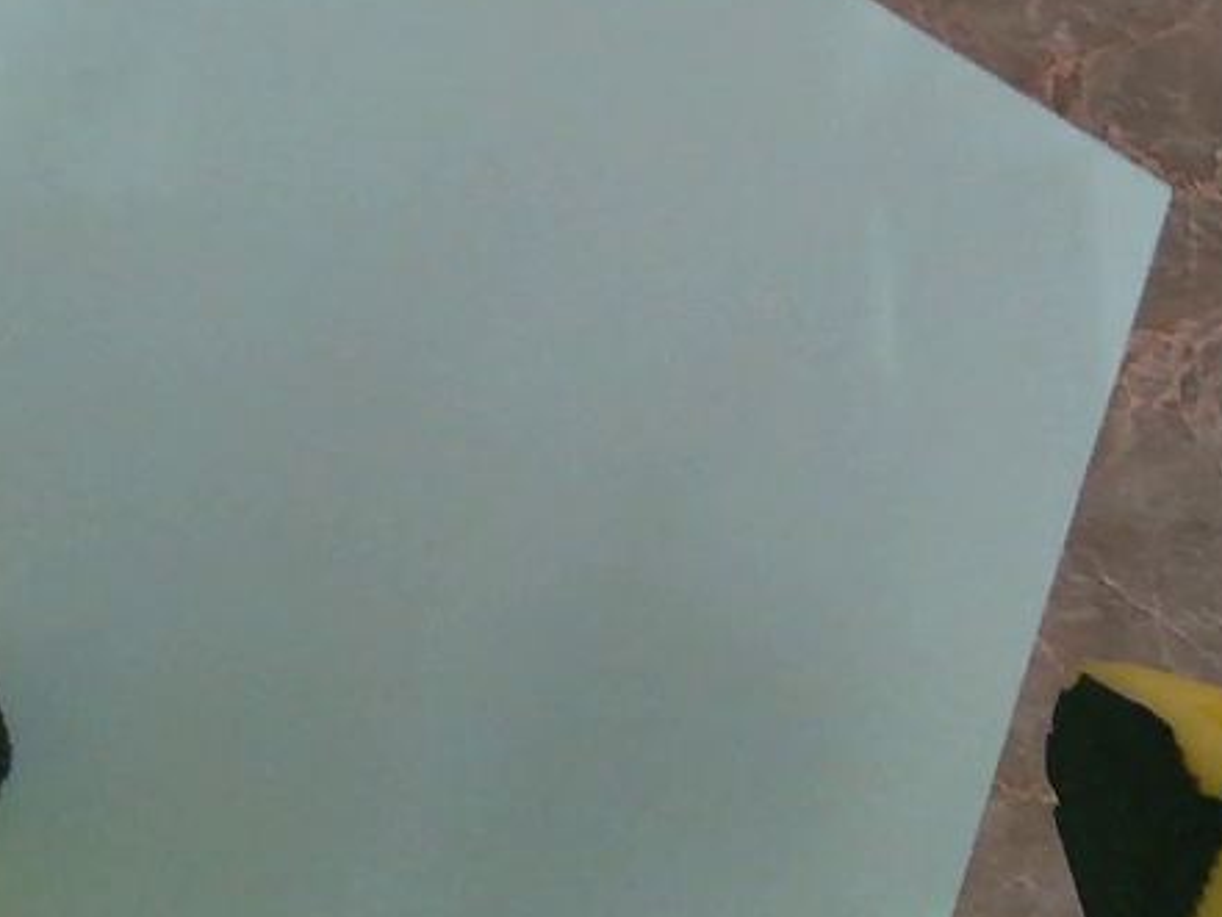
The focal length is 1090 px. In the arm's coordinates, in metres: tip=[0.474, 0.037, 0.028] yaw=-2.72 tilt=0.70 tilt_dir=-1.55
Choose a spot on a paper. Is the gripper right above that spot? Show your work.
Paper: pixel (469, 372)
Spot straight below the gripper: (478, 706)
Error right in the image ≈ 0.000 m
Error up in the image ≈ 0.032 m
Image right, in the arm's axes = (cos(yaw), sin(yaw)) = (cos(-2.72), sin(-2.72)) = (-0.912, -0.409)
Image up, in the arm's axes = (-sin(yaw), cos(yaw)) = (0.409, -0.912)
Move = error right × image right + error up × image up = 0.000 × (-0.912, -0.409) + 0.032 × (0.409, -0.912) = (0.013, -0.029) m
Goal = tip + move = (0.474, 0.037) + (0.013, -0.029) = (0.487, 0.008) m
Length of the move = √(0.013² + (-0.029)²) = 0.032 m
Lined up (within 0.02 m)? 0.032 ≥ 0.02, so no
